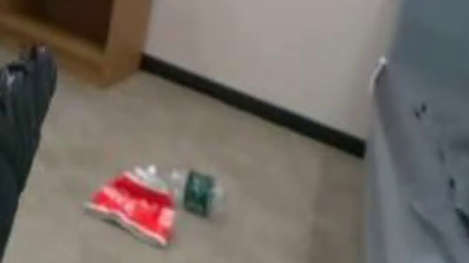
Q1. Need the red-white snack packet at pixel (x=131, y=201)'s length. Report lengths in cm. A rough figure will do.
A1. 16

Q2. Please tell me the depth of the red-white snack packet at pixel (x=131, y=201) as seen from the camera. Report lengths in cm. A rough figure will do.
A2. 115

